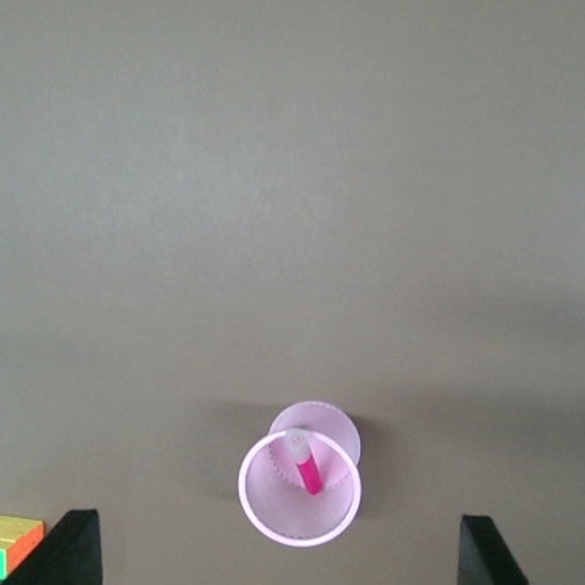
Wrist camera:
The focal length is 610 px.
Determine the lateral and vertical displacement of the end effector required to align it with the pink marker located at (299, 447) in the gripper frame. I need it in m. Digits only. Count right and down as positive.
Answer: [-0.004, 0.051]
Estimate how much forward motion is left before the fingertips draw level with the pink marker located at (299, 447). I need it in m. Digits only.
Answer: 0.267
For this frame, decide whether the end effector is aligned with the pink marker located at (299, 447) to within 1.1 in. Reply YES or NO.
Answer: NO
